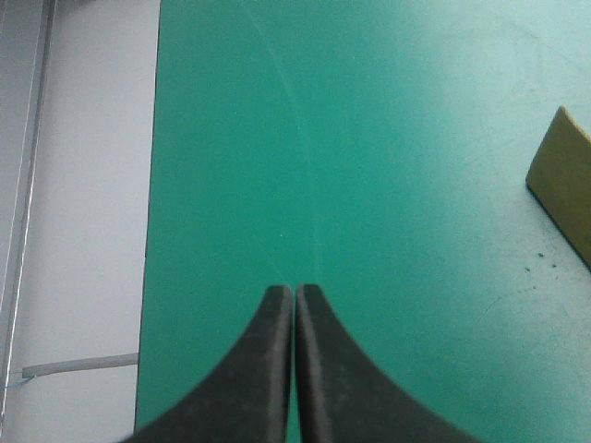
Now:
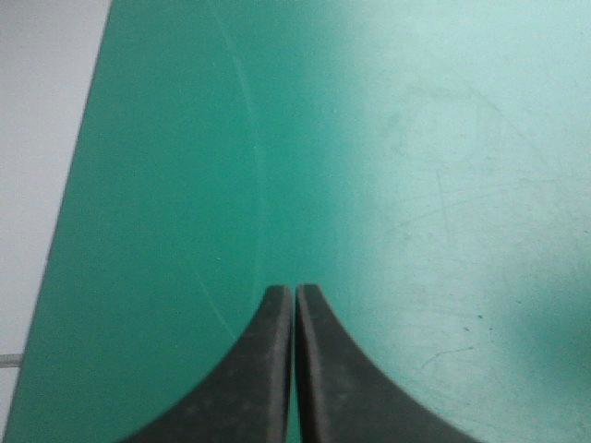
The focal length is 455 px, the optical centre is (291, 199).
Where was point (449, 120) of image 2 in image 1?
[486, 61]
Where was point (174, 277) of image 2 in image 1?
[247, 260]
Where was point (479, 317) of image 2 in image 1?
[540, 255]
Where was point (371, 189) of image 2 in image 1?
[414, 148]
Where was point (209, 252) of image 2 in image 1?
[272, 234]
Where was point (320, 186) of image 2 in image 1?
[364, 155]
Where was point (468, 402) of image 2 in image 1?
[536, 340]
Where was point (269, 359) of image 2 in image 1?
on the gripper
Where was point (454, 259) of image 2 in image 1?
[507, 202]
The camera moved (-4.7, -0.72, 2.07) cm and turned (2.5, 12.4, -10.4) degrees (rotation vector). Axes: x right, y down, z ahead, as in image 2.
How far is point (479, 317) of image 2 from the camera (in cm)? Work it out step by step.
Same point in image 1: (540, 255)
Lens distortion: small
Corrected for the turn = (540, 255) rotated by (-2.5, -12.4, 10.4) degrees = (411, 302)
Parallax in x = 411 - 479 = -68 px
Pixels from centre = 411 - 291 = 120 px
Depth = (focal length · move right - pixels from centre · move ahead) / parallax = (455 · (-4.7) - 120 · 2.07) / (-68) = (-2138.5 - 248.4) / (-68) = -2386.9 / (-68) = 35.1 cm
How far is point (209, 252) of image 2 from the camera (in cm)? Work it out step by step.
Same point in image 1: (272, 234)
Lens distortion: small
Corrected for the turn = (272, 234) rotated by (-2.5, -12.4, 10.4) degrees = (163, 242)
Parallax in x = 163 - 209 = -46 px
Pixels from centre = 163 - 291 = -128 px
Depth = (focal length · move right - pixels from centre · move ahead) / parallax = (455 · (-4.7) - (-128) · 2.07) / (-46) = (-2138.5 - (-264.96)) / (-46) = -1873.54 / (-46) = 40.7 cm
